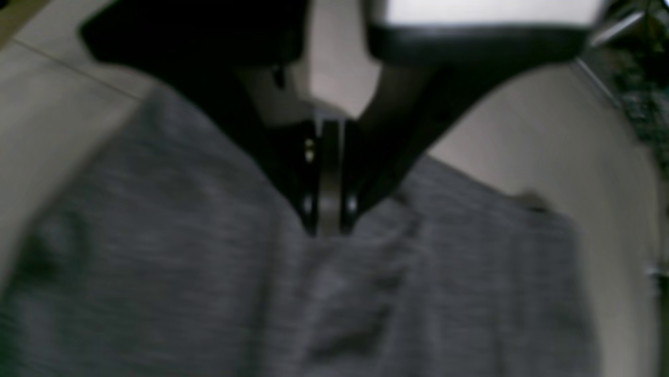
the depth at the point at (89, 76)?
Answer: Looks like 127 millimeters.
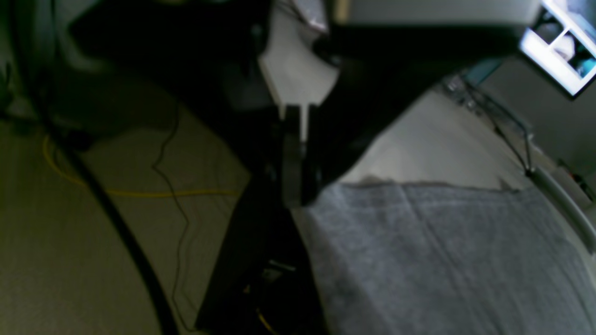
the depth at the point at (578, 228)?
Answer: Looks like 504 millimeters.
